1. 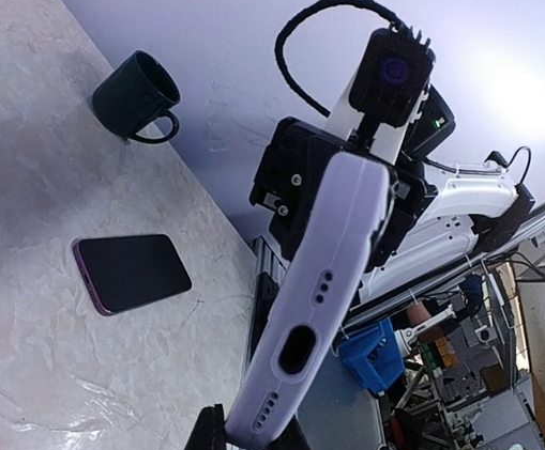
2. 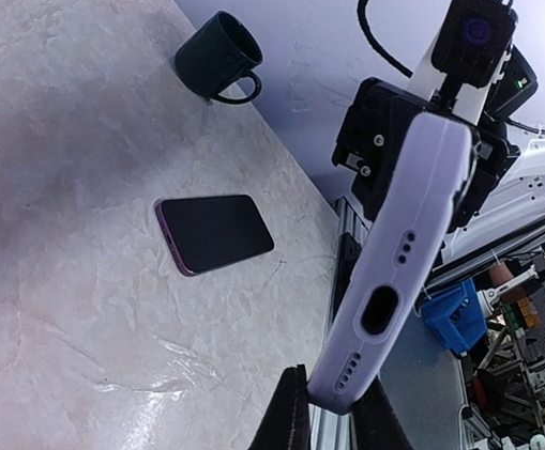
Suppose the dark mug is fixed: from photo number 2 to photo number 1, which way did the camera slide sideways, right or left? Right
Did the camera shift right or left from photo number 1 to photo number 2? Left
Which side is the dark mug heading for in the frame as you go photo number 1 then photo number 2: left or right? Right
